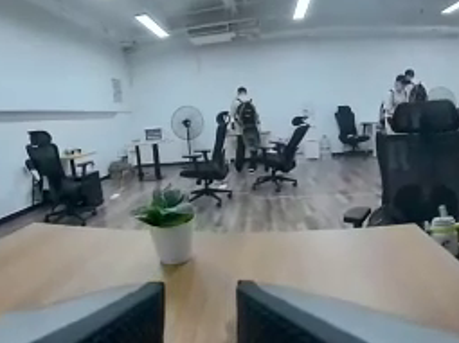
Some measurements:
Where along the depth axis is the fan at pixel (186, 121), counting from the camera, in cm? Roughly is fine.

approximately 570 cm

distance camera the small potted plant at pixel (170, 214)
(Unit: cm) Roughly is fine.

approximately 52 cm

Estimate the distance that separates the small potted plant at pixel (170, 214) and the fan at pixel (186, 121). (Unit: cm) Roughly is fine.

approximately 522 cm

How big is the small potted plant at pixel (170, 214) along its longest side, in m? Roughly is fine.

approximately 0.16 m

